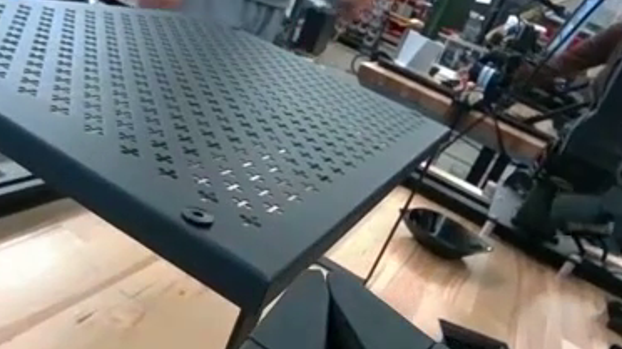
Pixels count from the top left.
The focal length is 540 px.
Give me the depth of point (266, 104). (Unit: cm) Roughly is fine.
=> 29 cm.
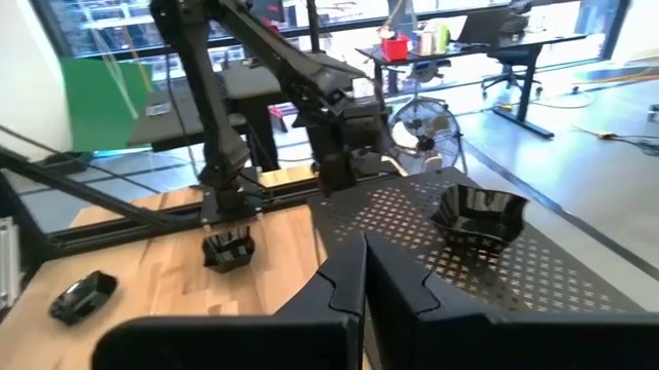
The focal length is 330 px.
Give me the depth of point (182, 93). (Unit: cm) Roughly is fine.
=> 132 cm.
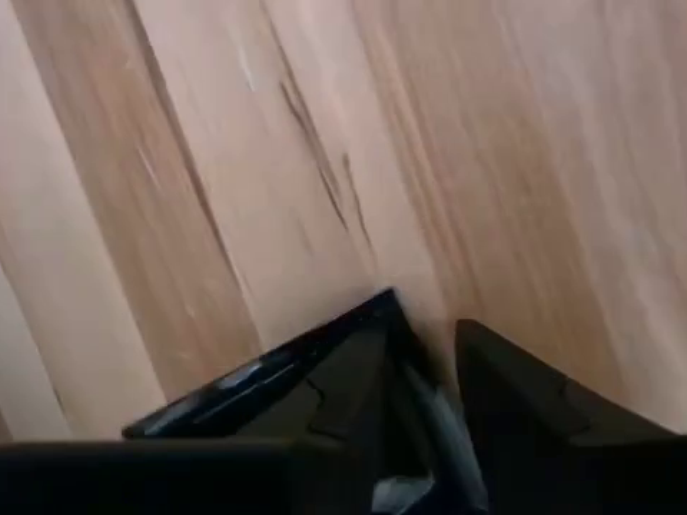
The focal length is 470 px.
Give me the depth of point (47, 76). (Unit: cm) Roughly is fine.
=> 15 cm.
